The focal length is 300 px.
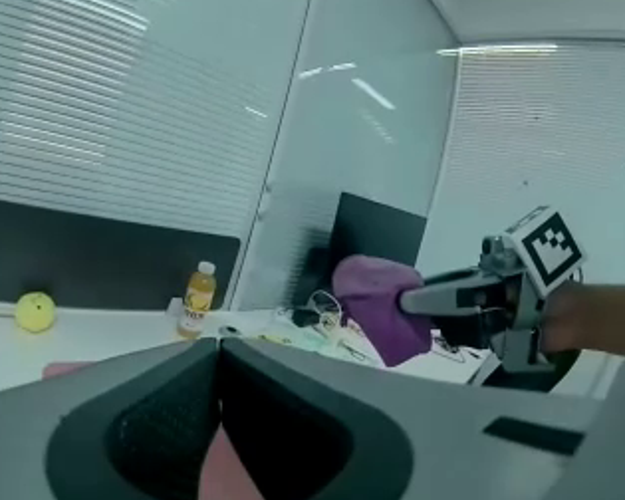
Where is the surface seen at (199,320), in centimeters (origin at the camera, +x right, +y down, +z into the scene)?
(-26.8, 18.1, 70.5)

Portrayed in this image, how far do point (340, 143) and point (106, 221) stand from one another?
85.0cm

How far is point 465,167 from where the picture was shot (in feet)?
5.678

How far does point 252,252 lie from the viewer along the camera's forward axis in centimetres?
94.3

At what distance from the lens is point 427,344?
0.340 m

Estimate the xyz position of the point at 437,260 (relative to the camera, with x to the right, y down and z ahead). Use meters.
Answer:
(0.734, 0.075, 1.823)

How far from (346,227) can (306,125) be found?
0.357 metres

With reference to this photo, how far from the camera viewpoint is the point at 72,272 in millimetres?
538

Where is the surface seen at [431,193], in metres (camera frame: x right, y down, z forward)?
(0.714, -0.315, 1.803)

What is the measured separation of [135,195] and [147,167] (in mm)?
75

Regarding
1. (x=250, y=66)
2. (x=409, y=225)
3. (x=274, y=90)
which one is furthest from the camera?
(x=409, y=225)

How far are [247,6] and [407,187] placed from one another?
1167 mm

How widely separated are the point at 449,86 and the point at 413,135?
0.573 m

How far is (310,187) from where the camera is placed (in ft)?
3.437

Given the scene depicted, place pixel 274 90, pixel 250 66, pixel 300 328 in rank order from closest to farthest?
pixel 250 66
pixel 274 90
pixel 300 328

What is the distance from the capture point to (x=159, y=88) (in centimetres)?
57.1

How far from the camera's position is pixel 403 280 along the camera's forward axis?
0.347 metres

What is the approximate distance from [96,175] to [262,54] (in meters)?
0.579

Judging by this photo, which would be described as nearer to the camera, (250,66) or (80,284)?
(80,284)

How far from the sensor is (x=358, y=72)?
1062 mm

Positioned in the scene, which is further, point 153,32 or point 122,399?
point 153,32

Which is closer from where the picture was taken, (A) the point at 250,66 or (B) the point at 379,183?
(A) the point at 250,66

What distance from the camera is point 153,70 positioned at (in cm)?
54.4
